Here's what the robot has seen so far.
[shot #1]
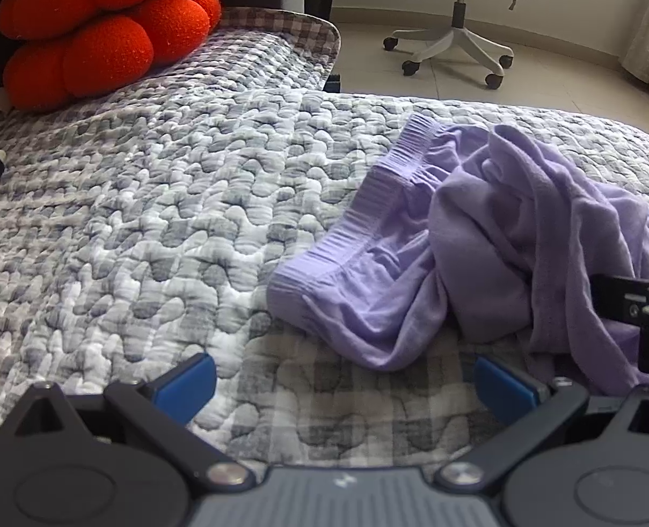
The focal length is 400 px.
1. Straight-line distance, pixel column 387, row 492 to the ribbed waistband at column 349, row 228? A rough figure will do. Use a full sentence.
Between pixel column 387, row 492 and the ribbed waistband at column 349, row 228, the distance is 7 inches.
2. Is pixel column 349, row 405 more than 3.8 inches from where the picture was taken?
yes
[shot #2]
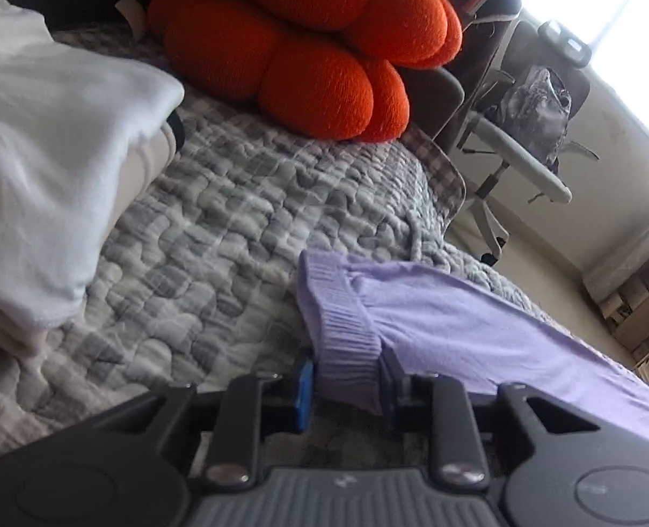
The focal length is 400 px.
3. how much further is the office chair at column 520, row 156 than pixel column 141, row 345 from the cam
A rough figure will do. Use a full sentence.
The depth gap between pixel column 141, row 345 and the farther office chair at column 520, row 156 is 45 inches.
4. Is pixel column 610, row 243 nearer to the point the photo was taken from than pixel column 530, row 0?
no
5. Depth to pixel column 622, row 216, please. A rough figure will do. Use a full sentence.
The photo places pixel column 622, row 216 at a depth of 78 inches.
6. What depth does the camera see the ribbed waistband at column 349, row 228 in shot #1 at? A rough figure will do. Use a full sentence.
The camera is separated from the ribbed waistband at column 349, row 228 in shot #1 by 9 inches.
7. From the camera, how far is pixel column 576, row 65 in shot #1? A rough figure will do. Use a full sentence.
Pixel column 576, row 65 in shot #1 lies at roughly 63 inches from the camera.
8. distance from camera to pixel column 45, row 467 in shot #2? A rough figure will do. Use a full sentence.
Seen from the camera, pixel column 45, row 467 in shot #2 lies at a depth of 2 inches.
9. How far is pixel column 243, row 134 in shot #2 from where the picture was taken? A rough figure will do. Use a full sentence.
Pixel column 243, row 134 in shot #2 has a depth from the camera of 14 inches.
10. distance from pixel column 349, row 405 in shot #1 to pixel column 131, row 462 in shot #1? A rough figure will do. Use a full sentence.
The estimated distance from pixel column 131, row 462 in shot #1 to pixel column 349, row 405 in shot #1 is 5 inches.
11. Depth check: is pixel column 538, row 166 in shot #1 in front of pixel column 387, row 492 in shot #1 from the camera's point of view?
no
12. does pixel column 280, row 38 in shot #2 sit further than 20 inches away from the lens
no
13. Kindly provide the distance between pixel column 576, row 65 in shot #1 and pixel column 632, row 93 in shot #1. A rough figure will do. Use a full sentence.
A string stretched from pixel column 576, row 65 in shot #1 to pixel column 632, row 93 in shot #1 would measure 13 inches.
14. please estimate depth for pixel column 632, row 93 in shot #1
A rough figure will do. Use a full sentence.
The depth of pixel column 632, row 93 in shot #1 is 57 inches.
